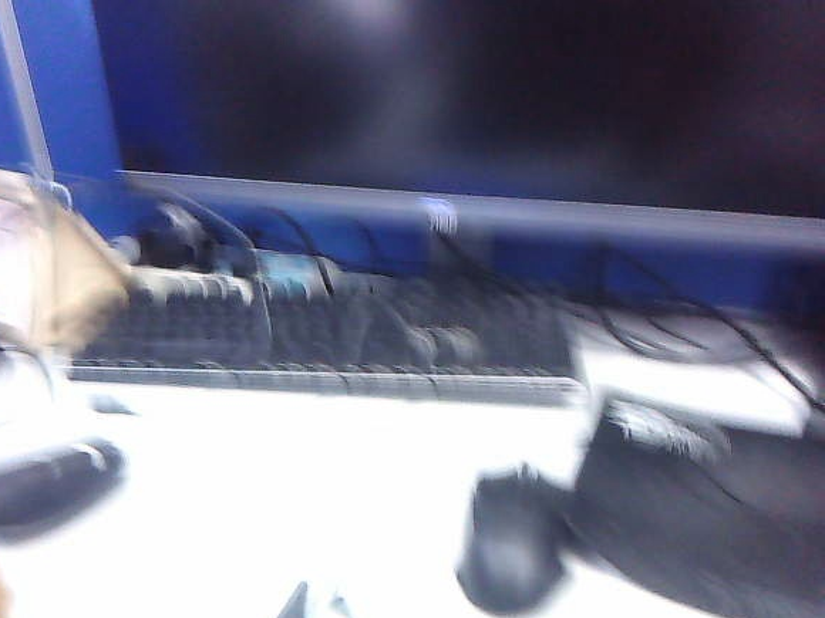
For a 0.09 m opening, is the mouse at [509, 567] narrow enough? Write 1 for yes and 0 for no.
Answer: 1
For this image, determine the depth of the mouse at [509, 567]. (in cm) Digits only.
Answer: 34.7
